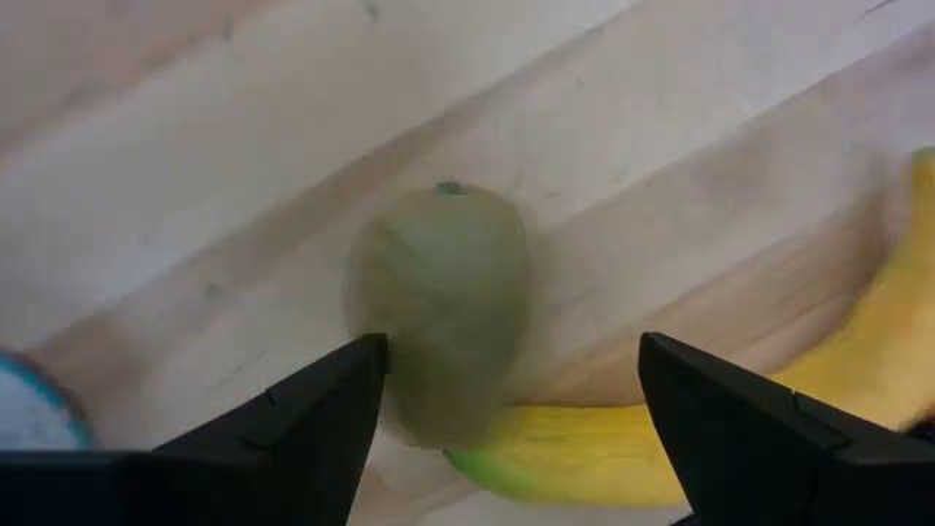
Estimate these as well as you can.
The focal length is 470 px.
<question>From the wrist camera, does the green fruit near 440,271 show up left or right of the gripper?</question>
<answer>Left</answer>
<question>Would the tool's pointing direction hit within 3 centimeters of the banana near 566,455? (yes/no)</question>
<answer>No</answer>
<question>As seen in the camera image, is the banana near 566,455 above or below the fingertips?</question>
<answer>Below</answer>
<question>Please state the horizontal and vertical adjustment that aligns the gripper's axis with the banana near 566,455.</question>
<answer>Right: 1.8 centimeters and down: 4.6 centimeters</answer>
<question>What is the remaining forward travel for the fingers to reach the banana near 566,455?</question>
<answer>1.8 centimeters</answer>
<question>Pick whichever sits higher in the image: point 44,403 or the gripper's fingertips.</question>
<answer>The gripper's fingertips</answer>
